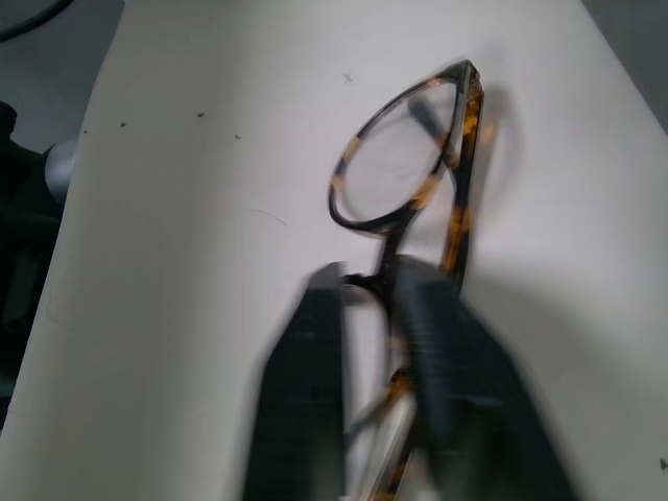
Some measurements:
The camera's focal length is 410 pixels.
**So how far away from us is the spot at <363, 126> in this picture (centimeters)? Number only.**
14.6

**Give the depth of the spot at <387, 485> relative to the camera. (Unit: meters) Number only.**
0.100

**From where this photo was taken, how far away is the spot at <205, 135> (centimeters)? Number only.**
16.6

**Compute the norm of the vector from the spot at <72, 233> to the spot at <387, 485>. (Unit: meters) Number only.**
0.149

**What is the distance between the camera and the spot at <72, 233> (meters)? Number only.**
0.165

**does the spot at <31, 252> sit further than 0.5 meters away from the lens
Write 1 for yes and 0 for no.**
0

